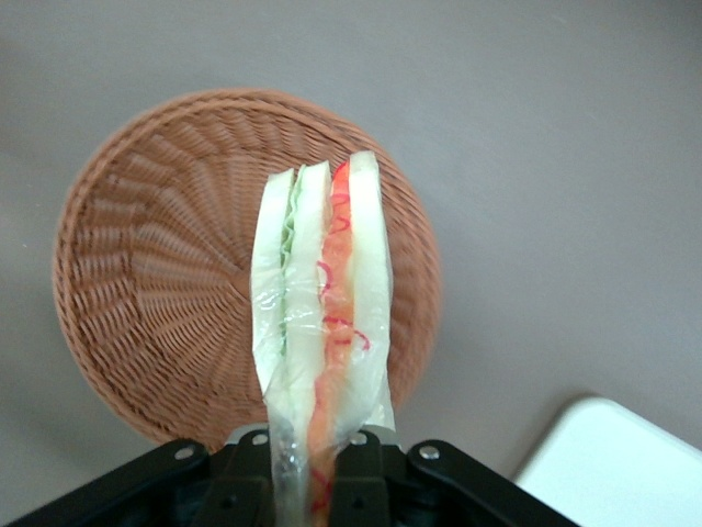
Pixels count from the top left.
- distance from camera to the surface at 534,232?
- 0.362 m
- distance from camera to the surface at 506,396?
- 0.388 m
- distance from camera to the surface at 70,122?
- 0.355 m
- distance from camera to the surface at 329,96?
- 0.347 m
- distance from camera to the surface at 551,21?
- 0.335 m
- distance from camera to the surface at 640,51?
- 0.337 m
